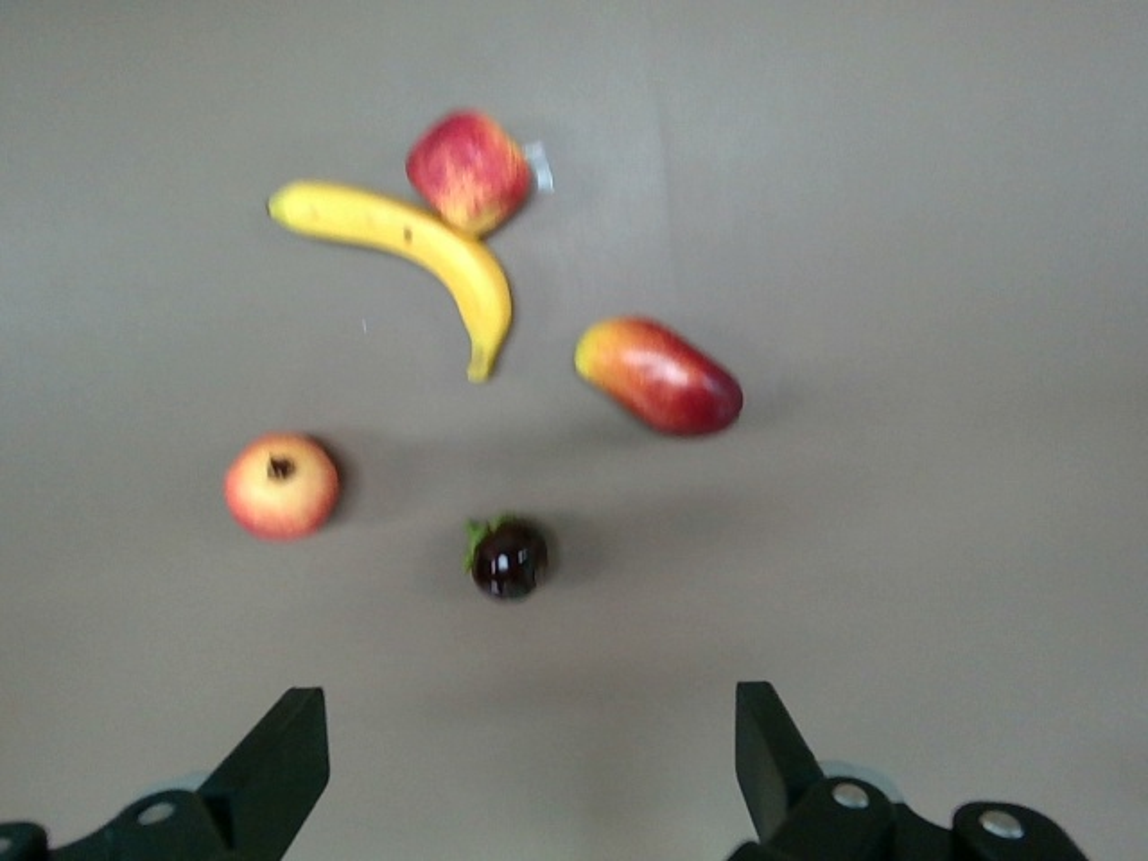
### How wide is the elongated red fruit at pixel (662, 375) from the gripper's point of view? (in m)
roughly 0.064 m

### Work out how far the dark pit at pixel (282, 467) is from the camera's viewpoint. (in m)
Depth: 0.479 m.

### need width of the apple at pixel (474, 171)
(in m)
Roughly 0.071 m.

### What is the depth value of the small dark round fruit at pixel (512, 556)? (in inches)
About 20.1 in.

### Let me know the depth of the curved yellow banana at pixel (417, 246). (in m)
The camera is 0.468 m from the curved yellow banana at pixel (417, 246).

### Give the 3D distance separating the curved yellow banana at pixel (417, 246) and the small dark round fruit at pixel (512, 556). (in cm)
~22.8 cm

